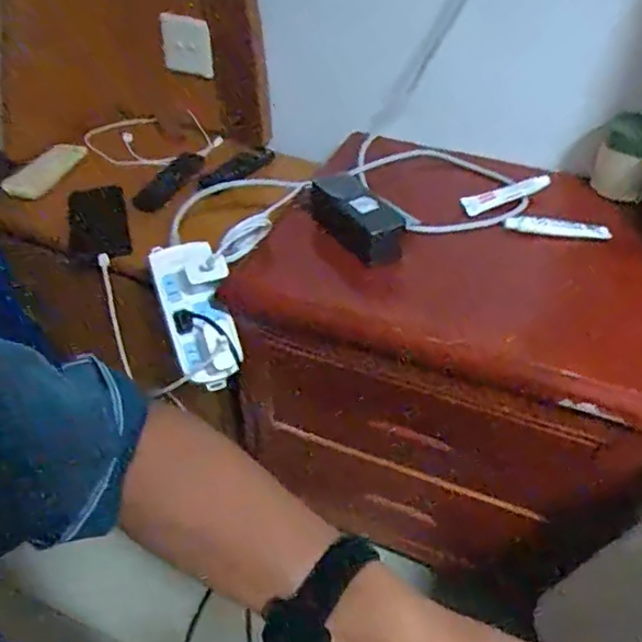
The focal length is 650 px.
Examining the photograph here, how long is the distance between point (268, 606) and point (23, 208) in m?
0.760

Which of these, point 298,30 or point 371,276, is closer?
point 371,276

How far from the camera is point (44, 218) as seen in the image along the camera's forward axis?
930 millimetres

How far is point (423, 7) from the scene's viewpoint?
3.964 ft

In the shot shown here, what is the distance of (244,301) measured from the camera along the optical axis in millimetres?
764

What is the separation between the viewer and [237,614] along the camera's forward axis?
0.861 meters

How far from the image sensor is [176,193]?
93.9 centimetres

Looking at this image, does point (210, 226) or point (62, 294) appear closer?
point (62, 294)

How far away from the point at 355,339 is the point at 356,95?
937 mm

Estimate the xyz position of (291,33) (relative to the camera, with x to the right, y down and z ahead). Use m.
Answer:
(-0.055, -0.540, 1.223)

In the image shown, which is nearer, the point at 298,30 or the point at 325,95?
the point at 298,30

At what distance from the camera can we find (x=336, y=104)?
5.164 ft

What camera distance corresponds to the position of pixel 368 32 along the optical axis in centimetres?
128.9

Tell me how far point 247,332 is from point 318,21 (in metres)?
0.709

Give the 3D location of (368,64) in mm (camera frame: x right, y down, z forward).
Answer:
(104, -562, 1423)

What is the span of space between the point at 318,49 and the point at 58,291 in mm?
765

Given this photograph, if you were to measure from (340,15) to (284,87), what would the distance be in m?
0.303

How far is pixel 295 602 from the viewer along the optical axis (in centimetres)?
34.9

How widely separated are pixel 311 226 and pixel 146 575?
457mm

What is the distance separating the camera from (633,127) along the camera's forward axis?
0.802m

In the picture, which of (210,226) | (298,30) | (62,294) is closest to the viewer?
(62,294)

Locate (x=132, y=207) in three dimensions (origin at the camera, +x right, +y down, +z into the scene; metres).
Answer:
(-0.274, -0.164, 0.944)

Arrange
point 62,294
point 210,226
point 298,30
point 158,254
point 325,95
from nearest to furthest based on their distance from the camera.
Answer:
1. point 158,254
2. point 62,294
3. point 210,226
4. point 298,30
5. point 325,95
